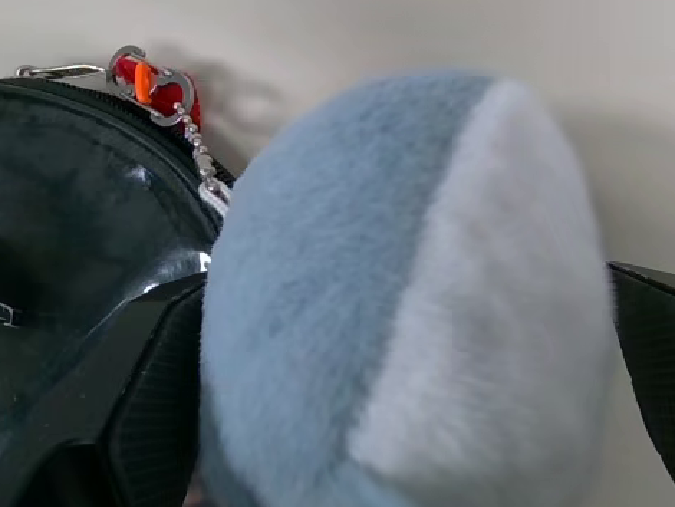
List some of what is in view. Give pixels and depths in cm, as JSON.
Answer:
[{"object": "grey plush charm", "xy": [389, 322], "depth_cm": 6.2}]

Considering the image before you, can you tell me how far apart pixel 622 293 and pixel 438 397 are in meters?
0.047

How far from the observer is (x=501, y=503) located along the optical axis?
0.202ft

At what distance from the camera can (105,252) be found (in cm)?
13.7

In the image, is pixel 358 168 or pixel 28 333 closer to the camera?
pixel 358 168

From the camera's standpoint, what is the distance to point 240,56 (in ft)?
0.493

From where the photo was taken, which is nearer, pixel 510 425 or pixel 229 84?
pixel 510 425

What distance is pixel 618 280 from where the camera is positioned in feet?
0.300

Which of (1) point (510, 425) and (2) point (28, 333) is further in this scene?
(2) point (28, 333)

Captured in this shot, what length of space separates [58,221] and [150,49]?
0.054 meters

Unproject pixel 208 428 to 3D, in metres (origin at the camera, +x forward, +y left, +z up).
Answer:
(0.073, 0.016, -0.022)

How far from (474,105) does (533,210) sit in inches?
0.61

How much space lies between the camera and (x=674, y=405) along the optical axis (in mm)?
77

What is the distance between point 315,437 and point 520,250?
3.3 centimetres

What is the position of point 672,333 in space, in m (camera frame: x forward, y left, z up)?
(0.077, -0.046, -0.011)

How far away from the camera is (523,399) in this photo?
6.4cm

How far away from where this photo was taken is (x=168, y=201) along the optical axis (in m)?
0.131

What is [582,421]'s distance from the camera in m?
0.071
